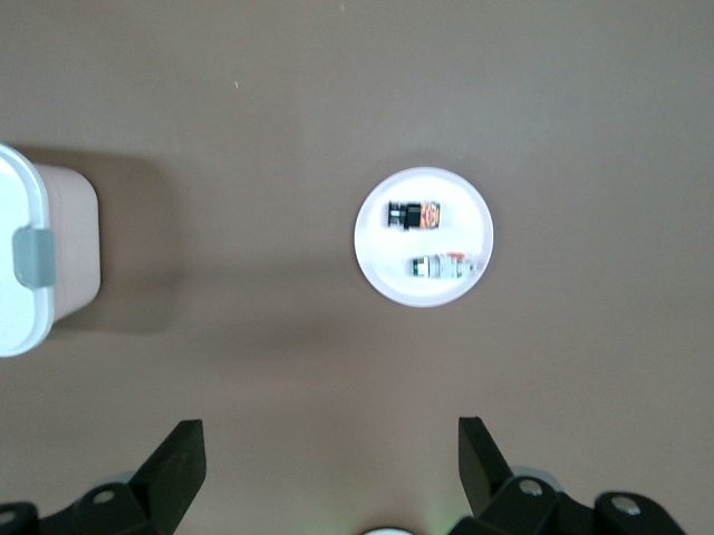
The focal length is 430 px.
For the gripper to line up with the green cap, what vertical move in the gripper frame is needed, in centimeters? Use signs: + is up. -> 1.5
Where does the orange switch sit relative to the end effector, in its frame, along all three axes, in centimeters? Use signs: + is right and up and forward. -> 9.2, 8.4, 42.9
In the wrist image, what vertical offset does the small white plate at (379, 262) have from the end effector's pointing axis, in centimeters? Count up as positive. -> 1.8
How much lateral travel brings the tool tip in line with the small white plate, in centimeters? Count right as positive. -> 4.3
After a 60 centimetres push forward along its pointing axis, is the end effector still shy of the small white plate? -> no
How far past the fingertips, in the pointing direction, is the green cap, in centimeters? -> 40.1
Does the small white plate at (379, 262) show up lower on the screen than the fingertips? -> no
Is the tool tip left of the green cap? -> yes
